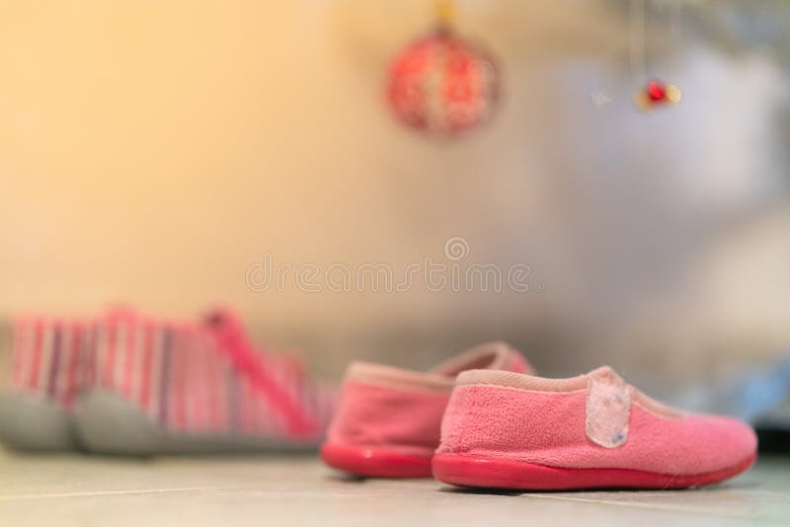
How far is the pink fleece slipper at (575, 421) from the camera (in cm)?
78.6
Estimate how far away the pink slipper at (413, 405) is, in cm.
86.9
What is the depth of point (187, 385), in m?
1.070
